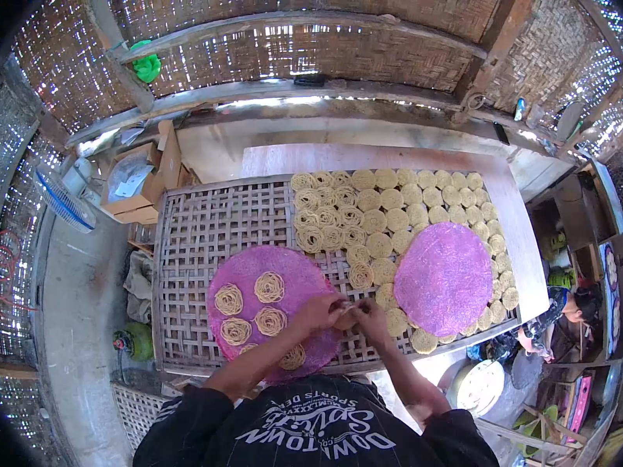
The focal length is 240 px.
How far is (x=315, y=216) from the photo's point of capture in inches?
27.22

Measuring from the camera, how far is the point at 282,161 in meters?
0.794

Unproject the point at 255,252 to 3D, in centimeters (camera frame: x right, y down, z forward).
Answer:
(-15.1, 5.1, 63.2)

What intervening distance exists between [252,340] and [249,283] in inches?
5.81

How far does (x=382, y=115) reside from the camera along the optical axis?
0.860 metres

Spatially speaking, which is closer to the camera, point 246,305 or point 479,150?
point 246,305

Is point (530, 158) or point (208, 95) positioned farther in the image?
point (530, 158)

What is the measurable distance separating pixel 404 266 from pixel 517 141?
3.321 ft

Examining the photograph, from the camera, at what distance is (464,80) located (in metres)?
0.677

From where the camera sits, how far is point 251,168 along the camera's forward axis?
2.551 feet

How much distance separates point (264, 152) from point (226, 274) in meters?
0.448

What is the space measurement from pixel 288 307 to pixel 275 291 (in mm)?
50

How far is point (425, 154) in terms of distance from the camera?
0.823 m

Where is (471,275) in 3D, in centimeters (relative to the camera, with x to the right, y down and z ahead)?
(49.2, 13.4, 61.0)

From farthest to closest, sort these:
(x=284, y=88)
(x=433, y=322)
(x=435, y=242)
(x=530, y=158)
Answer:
(x=530, y=158)
(x=284, y=88)
(x=435, y=242)
(x=433, y=322)

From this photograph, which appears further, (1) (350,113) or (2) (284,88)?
(1) (350,113)

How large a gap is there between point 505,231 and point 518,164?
0.623 metres

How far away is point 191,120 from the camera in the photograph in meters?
0.784

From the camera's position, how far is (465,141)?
34.33 inches

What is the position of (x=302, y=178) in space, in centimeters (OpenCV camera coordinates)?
(-2.7, -16.9, 72.6)

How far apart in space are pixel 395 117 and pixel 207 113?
2.479 ft

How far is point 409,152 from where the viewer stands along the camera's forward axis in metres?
0.826

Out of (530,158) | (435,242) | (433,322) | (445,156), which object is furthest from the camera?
(530,158)
